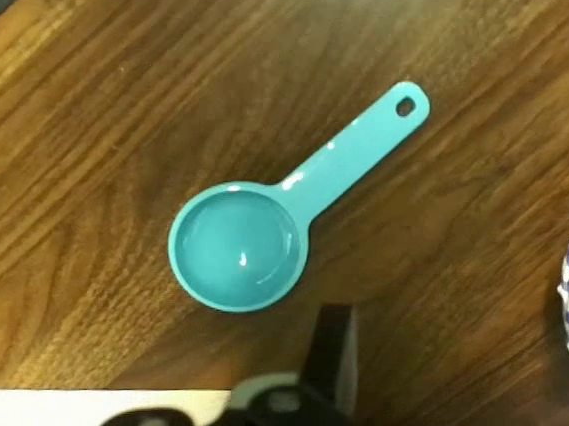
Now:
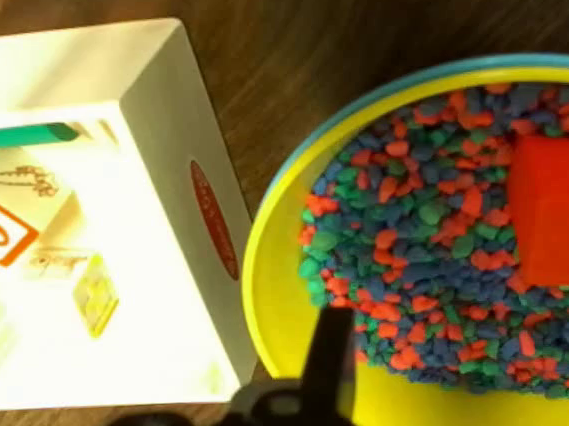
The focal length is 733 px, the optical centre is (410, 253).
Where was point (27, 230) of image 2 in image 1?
out of view
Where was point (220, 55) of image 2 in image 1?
hidden
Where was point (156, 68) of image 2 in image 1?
out of view
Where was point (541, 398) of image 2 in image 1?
out of view
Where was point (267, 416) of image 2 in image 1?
on the gripper
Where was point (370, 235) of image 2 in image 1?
out of view
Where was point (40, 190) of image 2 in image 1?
out of view
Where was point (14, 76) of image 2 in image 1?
out of view
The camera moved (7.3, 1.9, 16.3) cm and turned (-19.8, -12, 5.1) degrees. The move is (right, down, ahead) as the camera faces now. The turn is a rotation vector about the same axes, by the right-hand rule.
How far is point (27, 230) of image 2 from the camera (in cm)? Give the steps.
In image 1: out of view, so can't triangulate
Estimated depth ~ 27.8 cm
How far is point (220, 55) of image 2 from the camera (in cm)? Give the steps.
In image 1: hidden, so can't triangulate
Estimated depth ~ 26.3 cm
